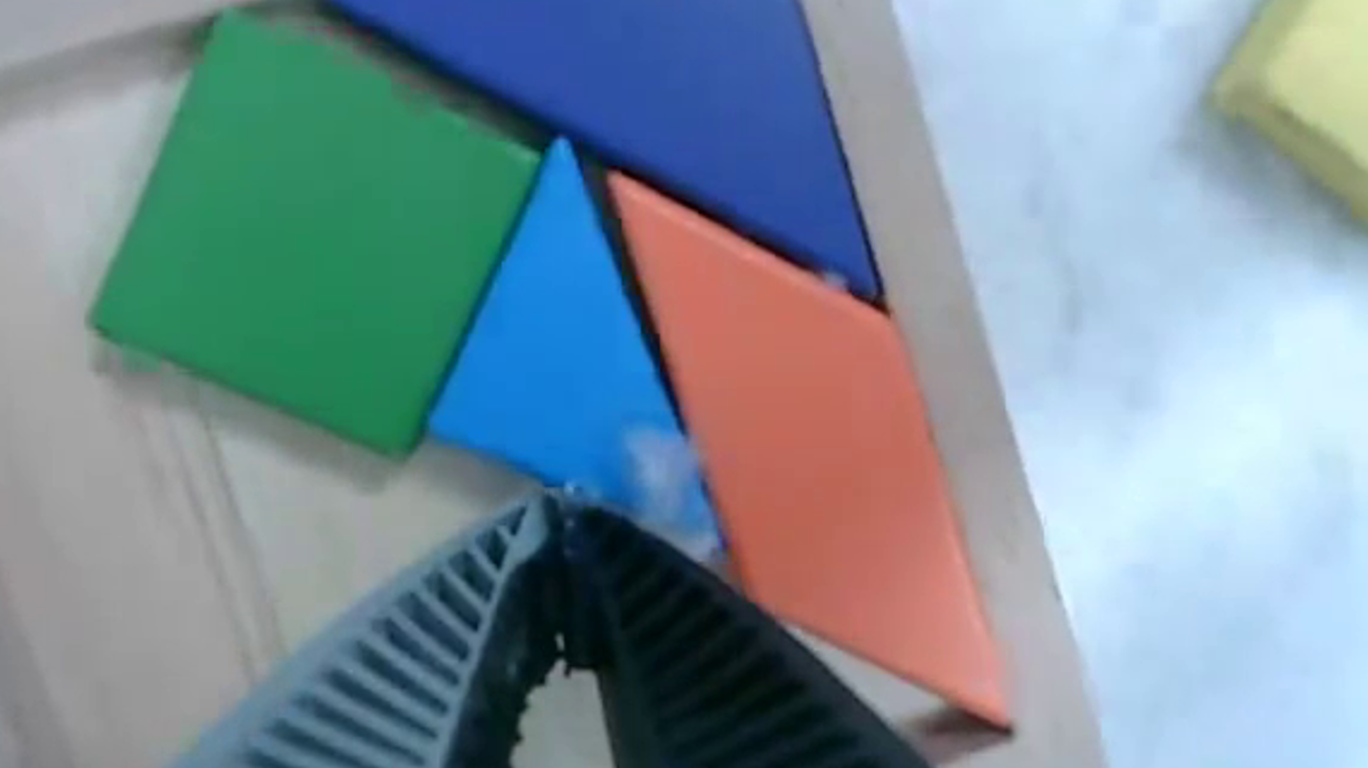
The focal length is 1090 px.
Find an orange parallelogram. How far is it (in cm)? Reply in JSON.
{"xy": [817, 454], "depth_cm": 11.1}
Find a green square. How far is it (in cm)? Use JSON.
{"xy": [308, 238], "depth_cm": 10.7}
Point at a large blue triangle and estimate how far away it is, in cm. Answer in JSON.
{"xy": [646, 49], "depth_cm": 10.5}
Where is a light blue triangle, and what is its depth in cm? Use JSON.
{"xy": [565, 356], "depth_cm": 10.9}
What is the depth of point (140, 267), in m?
0.11
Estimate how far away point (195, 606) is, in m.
0.11
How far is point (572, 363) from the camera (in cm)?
10.9
